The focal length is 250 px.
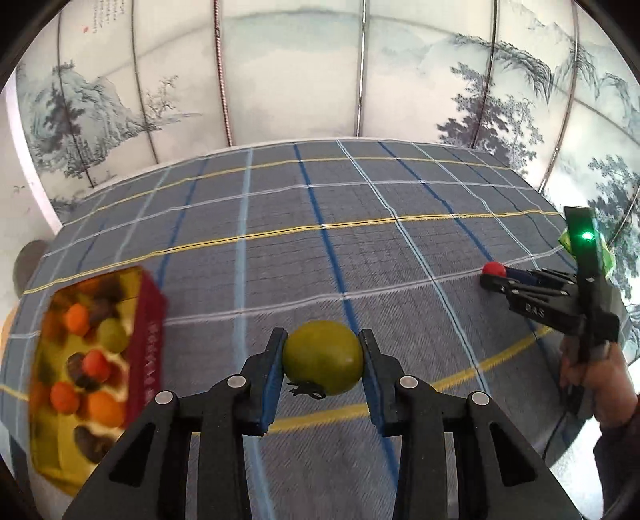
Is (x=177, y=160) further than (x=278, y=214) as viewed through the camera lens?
Yes

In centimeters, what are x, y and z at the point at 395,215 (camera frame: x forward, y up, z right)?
(33.2, 7.8, 10.5)

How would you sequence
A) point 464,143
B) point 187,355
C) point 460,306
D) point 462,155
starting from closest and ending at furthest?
point 187,355 → point 460,306 → point 462,155 → point 464,143

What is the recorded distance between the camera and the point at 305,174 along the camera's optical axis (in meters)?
0.412

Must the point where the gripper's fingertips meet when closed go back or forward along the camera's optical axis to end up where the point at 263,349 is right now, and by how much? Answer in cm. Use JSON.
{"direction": "forward", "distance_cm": 7.1}

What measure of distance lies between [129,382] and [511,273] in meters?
0.386

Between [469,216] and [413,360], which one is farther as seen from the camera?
[469,216]

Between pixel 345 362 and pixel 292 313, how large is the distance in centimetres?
13.7

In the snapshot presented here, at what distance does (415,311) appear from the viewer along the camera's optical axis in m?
0.227

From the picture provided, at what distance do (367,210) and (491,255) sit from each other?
19.1cm

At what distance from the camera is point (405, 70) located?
62.5cm

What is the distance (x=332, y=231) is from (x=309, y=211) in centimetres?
5.3

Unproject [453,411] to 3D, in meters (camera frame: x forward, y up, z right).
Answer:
(0.062, -0.045, 0.043)

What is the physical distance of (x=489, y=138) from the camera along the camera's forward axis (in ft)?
2.422

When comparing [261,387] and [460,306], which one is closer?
[261,387]

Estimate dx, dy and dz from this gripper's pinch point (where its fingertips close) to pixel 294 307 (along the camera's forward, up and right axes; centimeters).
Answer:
(10.1, 0.0, -2.5)

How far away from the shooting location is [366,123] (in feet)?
2.666

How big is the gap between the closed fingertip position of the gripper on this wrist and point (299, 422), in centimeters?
8.6

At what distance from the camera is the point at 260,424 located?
0.061 meters

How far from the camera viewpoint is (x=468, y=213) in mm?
348

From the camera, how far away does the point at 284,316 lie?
0.225 m

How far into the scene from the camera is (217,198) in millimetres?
365

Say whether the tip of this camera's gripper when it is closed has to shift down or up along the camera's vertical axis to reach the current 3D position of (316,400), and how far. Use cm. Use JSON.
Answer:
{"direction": "down", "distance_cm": 6.5}

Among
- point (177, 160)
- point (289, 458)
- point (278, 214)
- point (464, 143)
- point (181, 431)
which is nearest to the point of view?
point (181, 431)

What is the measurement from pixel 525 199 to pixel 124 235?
2.709 ft

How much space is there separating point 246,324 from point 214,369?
5.2 cm

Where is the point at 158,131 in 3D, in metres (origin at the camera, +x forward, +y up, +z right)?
(0.800, 0.631, -0.736)
